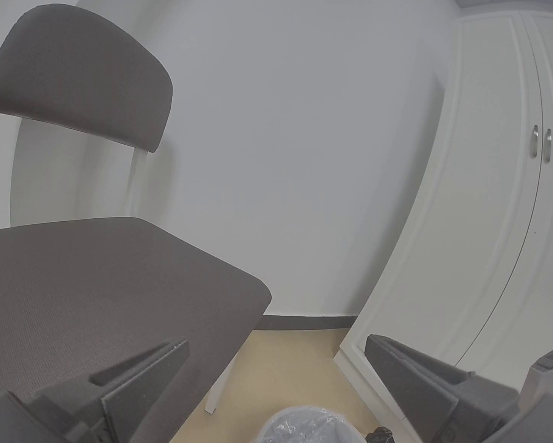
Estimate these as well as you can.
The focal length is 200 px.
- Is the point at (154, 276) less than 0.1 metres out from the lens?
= No
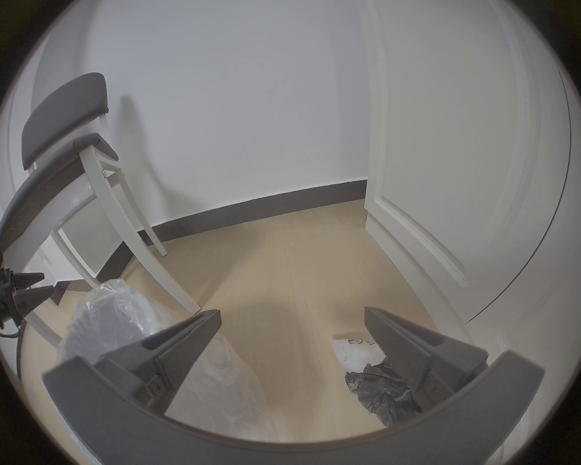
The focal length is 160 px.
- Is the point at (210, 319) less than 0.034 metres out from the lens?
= No
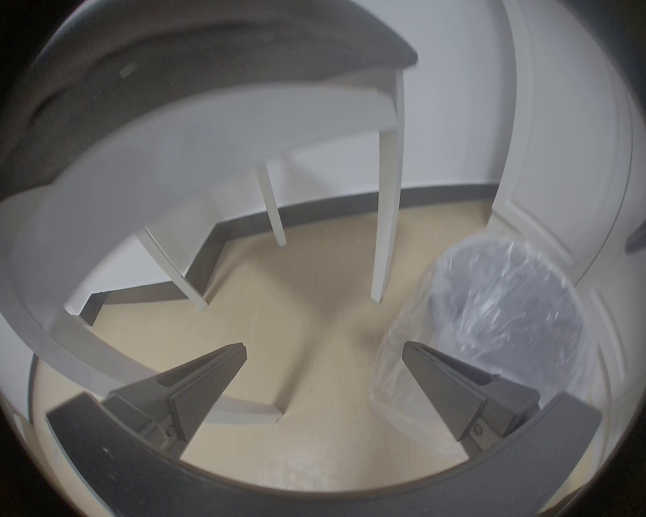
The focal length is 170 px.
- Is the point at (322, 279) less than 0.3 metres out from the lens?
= No
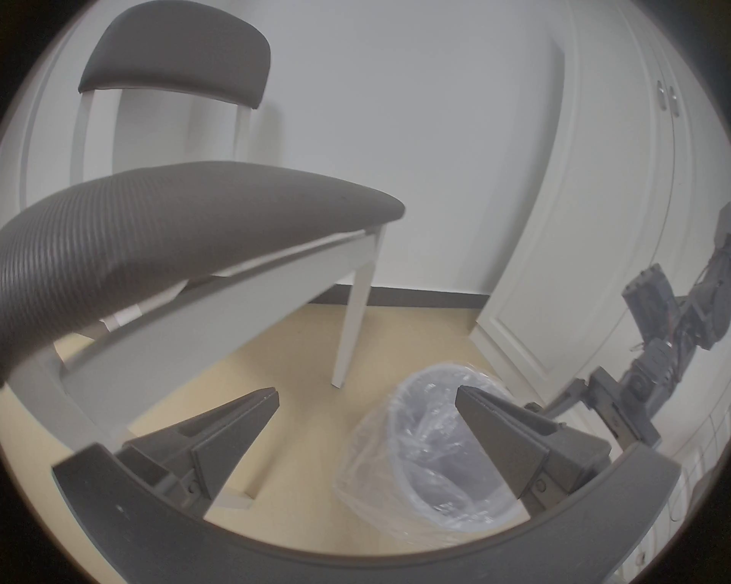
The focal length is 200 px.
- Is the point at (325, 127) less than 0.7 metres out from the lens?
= Yes
